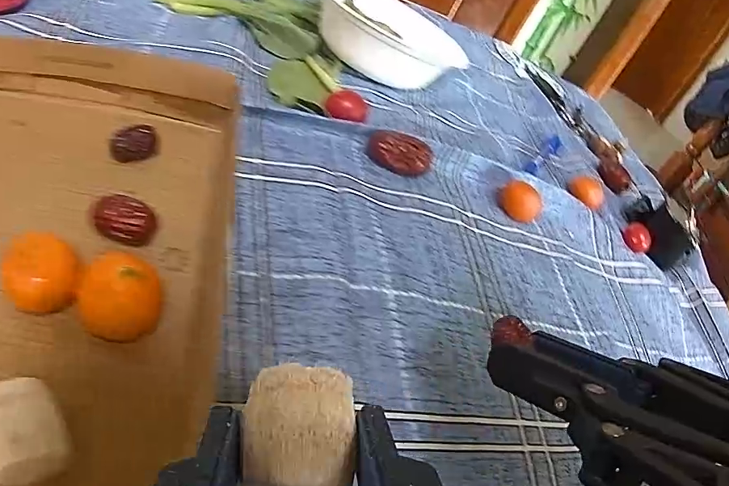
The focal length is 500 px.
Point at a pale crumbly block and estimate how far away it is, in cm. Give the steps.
Pixel: (297, 418)
Opposite edges: (242, 430), (354, 433)
Size in the image = √((354 - 242)² + (433 - 430)²) = 112 px
Real size ≈ 2.6 cm
Distance = focal length × real size / size in the image = 500 × 2.6 / 112 = 11.6 cm
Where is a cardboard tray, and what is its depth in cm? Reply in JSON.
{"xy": [14, 116], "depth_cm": 25.0}
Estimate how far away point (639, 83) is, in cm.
362.8
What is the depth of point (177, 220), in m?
0.24
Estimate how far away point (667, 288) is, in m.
0.39
